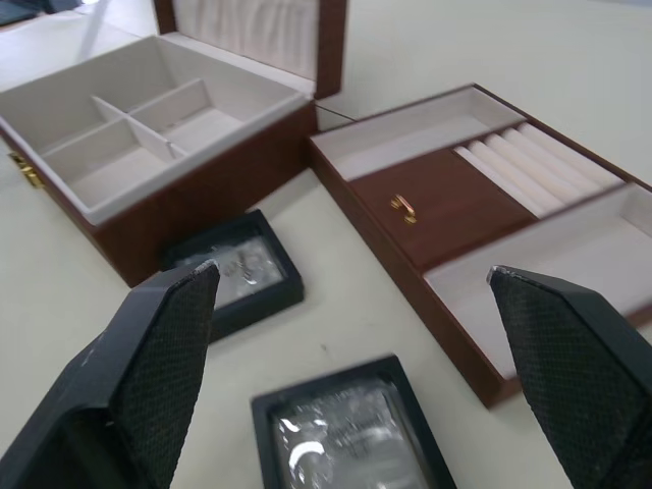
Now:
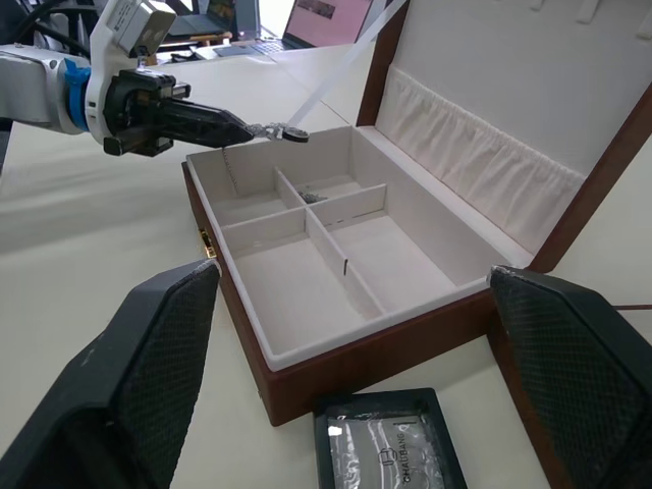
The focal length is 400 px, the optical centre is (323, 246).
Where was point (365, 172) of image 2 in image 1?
[183, 77]
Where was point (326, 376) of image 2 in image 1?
[156, 224]
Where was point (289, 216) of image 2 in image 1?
[112, 130]
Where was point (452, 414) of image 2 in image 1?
[288, 229]
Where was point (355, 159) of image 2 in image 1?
[171, 68]
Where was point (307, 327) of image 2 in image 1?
hidden
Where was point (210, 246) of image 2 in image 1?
[22, 162]
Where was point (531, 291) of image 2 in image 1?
on the gripper
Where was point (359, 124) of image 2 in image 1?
[162, 33]
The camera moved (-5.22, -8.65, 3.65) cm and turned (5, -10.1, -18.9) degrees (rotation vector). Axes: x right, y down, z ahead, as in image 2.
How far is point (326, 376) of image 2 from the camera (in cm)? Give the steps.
In image 1: (156, 224)
Lens distortion: small
With the camera's turn undone = (156, 224) rotated by (-5, 10.1, 18.9) degrees = (243, 220)
Disparity in y = 220 − 376 = -156 px
Pixels from centre = 220 − 246 = -26 px
Depth = (focal length × move down − pixels from centre × move ahead) / disparity = (400 × (-8.65) − (-26) × 3.65) / (-156) = (-3460 − (-94.9)) / (-156) = -3365.1 / (-156) = 21.6 cm
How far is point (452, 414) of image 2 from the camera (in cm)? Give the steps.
In image 1: (288, 229)
Lens distortion: small
With the camera's turn undone = (288, 229) rotated by (-5, 10.1, 18.9) degrees = (359, 265)
Disparity in y = 265 − 414 = -149 px
Pixels from centre = 265 − 246 = 19 px
Depth = (focal length × move down − pixels from centre × move ahead) / disparity = (400 × (-8.65) − 19 × 3.65) / (-149) = (-3460 − 69.35) / (-149) = -3529.35 / (-149) = 23.7 cm
